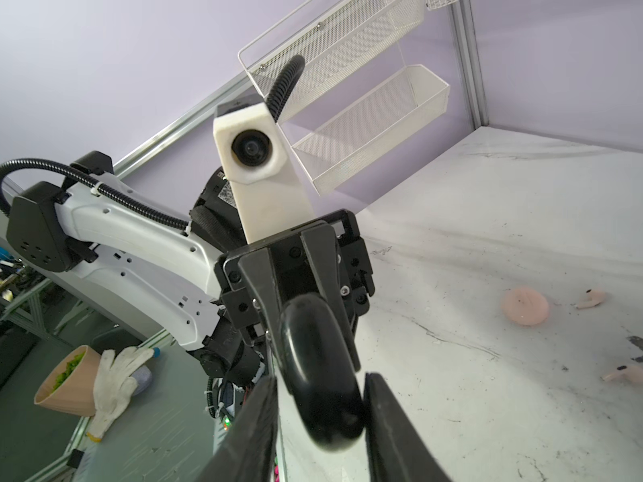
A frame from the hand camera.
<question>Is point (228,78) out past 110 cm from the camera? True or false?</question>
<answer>false</answer>
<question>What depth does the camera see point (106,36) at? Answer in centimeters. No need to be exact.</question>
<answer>48 cm</answer>
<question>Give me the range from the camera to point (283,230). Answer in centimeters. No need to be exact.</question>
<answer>19 cm</answer>
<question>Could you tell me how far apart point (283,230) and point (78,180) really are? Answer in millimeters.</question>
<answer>278 mm</answer>
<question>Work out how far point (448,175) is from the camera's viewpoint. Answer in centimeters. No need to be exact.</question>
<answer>65 cm</answer>
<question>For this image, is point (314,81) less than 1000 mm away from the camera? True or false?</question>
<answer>true</answer>
